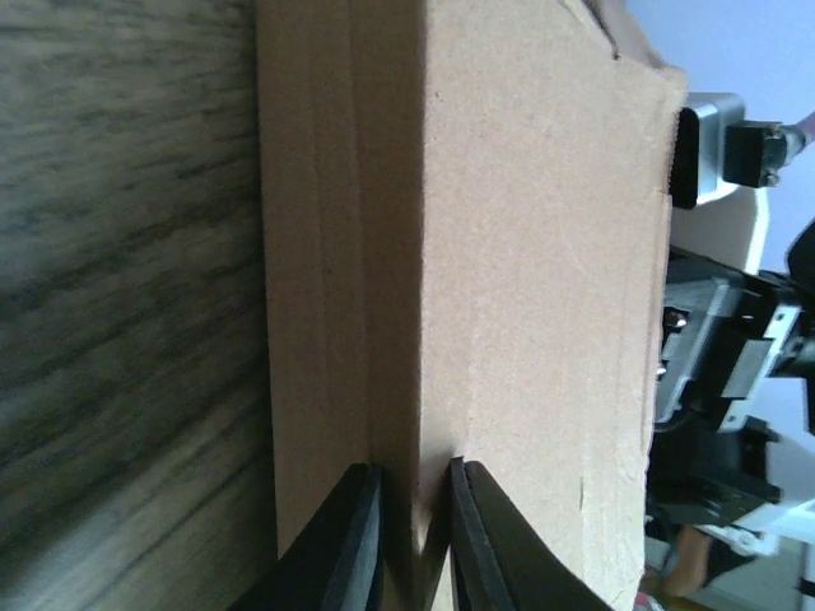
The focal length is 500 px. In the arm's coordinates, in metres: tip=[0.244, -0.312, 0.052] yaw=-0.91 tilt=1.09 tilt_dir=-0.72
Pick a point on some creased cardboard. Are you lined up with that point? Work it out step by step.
Creased cardboard: pixel (465, 155)
Where the gripper would land if lowered straight down: (300, 455)
Gap right in the picture ≈ 0.007 m
Gap up in the picture ≈ 0.061 m
Picture right, in the arm's axes = (cos(yaw), sin(yaw)) = (cos(-0.91), sin(-0.91)) = (0.614, -0.790)
Picture up, in the arm's axes = (-sin(yaw), cos(yaw)) = (0.790, 0.614)
Move = gap right × picture right + gap up × picture up = 0.007 × (0.614, -0.790) + 0.061 × (0.790, 0.614) = (0.052, 0.032) m
Target = tip + move = (0.244, -0.312) + (0.052, 0.032) = (0.296, -0.280) m
Length of the move = √(0.052² + 0.032²) = 0.061 m
Lined up (within 0.02 m)? 0.061 ≥ 0.02, so no
